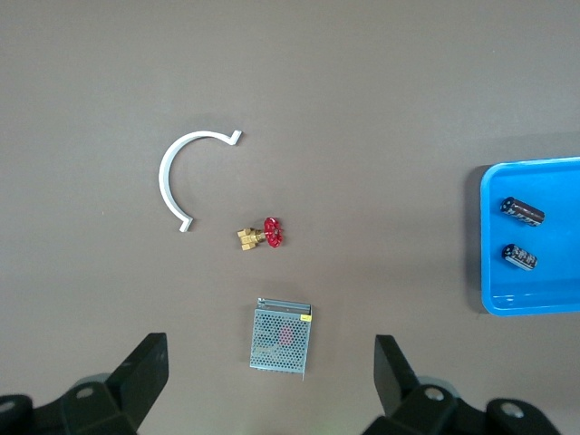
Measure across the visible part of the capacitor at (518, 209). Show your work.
True span ≈ 7.0 cm
Opposite edges: (502, 202), (542, 221)
Apparent span = sqrt((542 - 502)^2 + (221 - 202)^2) = 44 px
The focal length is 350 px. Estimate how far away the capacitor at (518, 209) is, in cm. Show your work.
Depth = focal length * true span / apparent span = 350 * 7.0 / 44 = 55.7 cm
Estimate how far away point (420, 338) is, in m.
0.644
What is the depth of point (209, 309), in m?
0.648
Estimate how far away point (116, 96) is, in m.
0.602
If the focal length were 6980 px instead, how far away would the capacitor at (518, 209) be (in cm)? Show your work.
Depth = focal length * true span / apparent span = 6980 * 7.0 / 44 = 1110.5 cm
